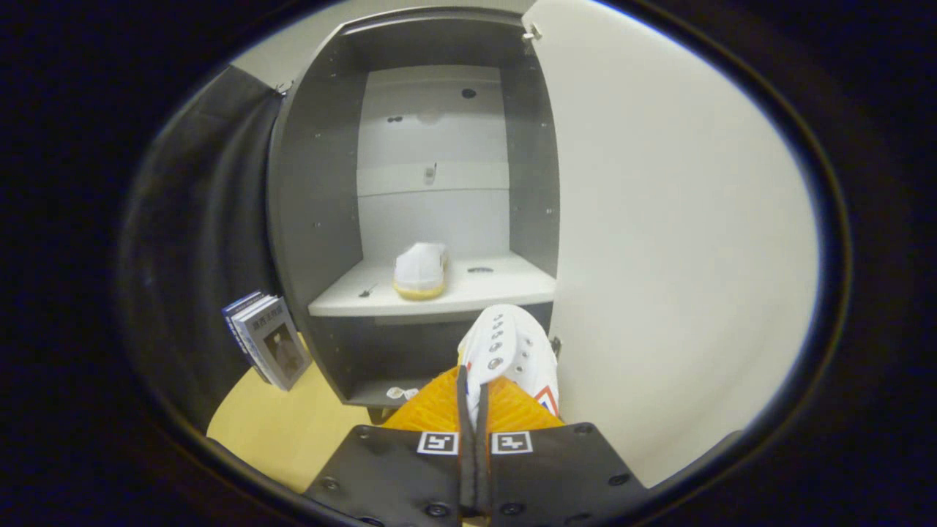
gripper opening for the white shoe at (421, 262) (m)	0.057
